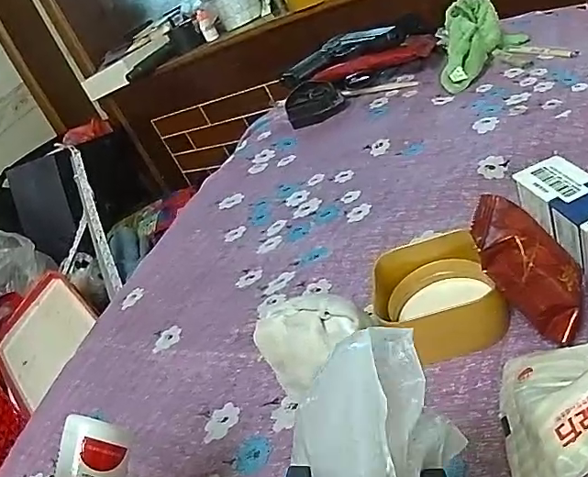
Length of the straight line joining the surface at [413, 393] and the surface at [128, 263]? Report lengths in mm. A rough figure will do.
approx. 1053 millimeters
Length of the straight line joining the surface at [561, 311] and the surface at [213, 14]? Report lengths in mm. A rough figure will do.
approx. 1024 millimeters
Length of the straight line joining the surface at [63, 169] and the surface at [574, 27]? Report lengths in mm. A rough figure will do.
approx. 1068 millimeters
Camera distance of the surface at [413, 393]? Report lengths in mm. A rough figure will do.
approx. 130 millimeters
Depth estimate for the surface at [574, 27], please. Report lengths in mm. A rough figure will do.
approx. 579 millimeters
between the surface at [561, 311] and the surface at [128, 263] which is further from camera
the surface at [128, 263]
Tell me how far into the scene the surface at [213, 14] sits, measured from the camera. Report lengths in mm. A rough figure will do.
approx. 1079 millimeters
